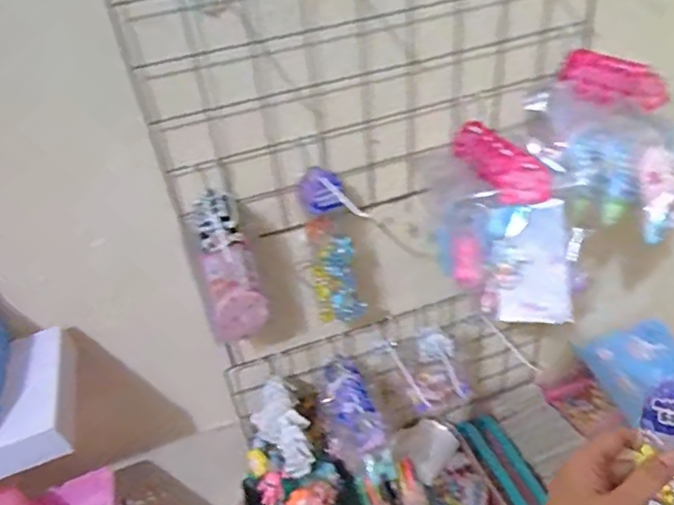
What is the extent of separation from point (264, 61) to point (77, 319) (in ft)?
1.199

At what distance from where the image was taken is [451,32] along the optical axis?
0.625 m

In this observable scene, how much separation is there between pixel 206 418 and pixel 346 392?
24.1 centimetres

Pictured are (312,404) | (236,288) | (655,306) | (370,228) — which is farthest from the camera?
(655,306)

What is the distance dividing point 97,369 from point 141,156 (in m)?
0.335

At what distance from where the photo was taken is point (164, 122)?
55.4 cm

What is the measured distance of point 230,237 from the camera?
59.9cm

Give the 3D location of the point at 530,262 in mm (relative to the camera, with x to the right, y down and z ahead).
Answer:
(203, 11, 601)

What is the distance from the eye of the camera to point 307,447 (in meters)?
0.708

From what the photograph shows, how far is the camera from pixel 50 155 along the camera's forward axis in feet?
1.322

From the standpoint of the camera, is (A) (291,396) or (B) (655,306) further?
(B) (655,306)

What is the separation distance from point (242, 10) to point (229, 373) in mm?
474

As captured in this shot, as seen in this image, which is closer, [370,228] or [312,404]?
[370,228]

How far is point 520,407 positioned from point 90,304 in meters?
0.708

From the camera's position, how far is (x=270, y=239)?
68.8 cm

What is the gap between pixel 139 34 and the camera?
0.514 meters

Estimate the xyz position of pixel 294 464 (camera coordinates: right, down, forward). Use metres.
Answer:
(-0.051, 0.257, 0.690)

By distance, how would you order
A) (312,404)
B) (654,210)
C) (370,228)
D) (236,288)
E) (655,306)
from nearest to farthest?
(654,210) < (236,288) < (370,228) < (312,404) < (655,306)

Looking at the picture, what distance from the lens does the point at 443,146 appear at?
698mm

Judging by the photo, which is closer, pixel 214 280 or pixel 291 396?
pixel 214 280

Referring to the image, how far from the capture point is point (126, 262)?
2.092 ft

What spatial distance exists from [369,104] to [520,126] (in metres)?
0.210

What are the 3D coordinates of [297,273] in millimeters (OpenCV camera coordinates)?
(-51, 27, 722)
